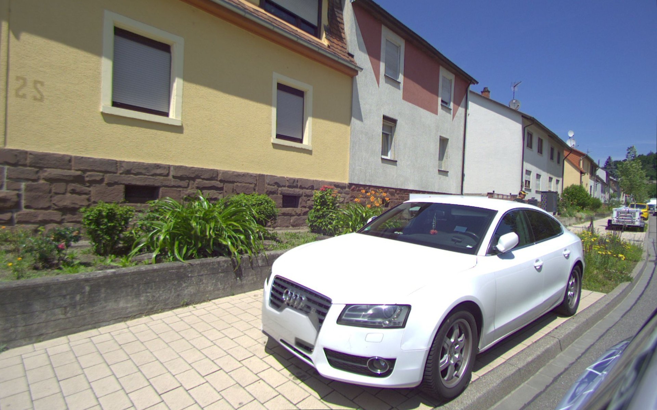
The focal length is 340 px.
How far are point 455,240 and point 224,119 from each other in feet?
17.9

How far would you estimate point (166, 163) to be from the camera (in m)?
6.54

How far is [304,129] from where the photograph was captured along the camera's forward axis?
366 inches

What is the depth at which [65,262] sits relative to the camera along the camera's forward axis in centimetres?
418

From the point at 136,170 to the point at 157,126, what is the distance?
911 mm

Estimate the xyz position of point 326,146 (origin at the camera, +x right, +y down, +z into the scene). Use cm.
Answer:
(7, -153, 978)

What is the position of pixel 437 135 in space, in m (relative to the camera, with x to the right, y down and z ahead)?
(4.86, -2.71, 14.51)

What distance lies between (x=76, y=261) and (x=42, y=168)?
180 centimetres

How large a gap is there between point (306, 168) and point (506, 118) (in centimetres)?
2121

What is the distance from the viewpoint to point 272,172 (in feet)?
27.7

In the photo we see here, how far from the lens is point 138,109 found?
638 cm

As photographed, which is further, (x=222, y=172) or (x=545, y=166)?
(x=545, y=166)

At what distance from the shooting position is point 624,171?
75.8ft

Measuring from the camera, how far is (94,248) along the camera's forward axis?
15.9 ft

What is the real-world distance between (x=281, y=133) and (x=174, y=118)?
2859 mm

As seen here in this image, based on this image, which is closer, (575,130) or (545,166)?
(545,166)

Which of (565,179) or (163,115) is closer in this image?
(163,115)

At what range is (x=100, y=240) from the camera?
15.6 ft

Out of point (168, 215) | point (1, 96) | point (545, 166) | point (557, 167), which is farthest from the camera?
point (557, 167)

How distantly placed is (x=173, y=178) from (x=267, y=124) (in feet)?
8.69

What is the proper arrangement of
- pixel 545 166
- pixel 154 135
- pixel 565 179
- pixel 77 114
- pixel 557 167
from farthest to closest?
pixel 565 179
pixel 557 167
pixel 545 166
pixel 154 135
pixel 77 114

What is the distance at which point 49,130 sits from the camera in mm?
5300

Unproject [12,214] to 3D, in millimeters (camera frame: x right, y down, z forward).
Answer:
(-4583, 182, 4990)
